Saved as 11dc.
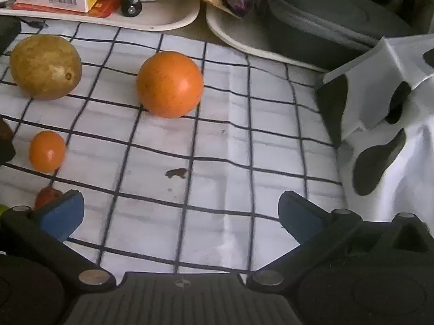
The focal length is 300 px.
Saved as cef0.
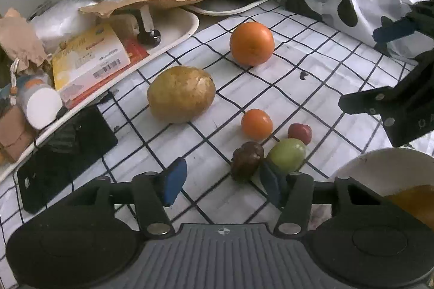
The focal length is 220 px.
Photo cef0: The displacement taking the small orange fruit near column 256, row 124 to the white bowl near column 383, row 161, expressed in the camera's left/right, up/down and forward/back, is 10 centimetres right, 3 centimetres down and 4 centimetres back.
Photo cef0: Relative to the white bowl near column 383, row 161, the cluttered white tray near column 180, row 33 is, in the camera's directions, 19 centimetres left, 16 centimetres up and 17 centimetres forward.
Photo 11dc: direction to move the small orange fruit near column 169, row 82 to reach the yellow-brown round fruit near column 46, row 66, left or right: left
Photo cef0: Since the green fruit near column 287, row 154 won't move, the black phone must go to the right in the image to meet it.
